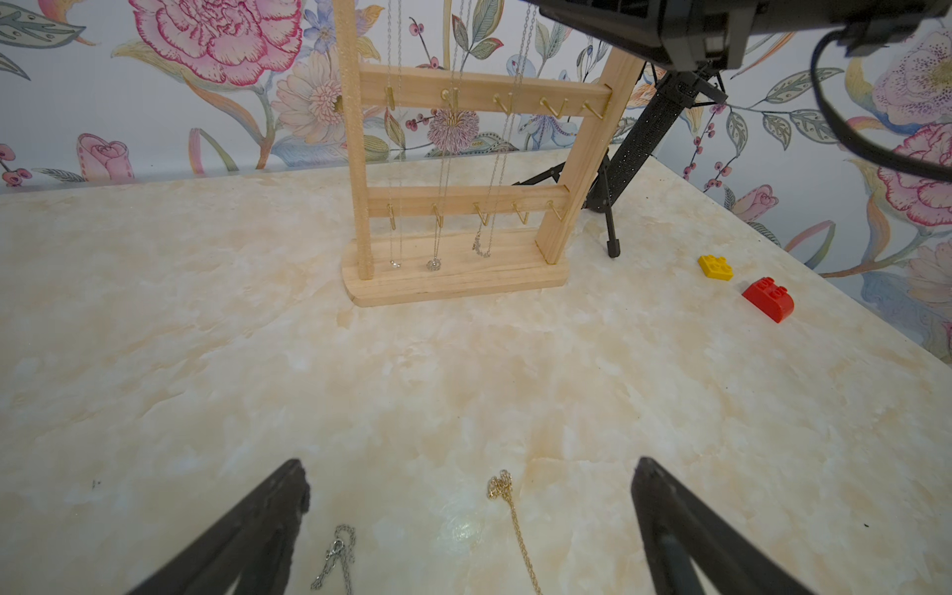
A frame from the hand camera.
The light natural-wood jewelry display stand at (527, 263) sits 30.7 cm from the gripper's fingertips.
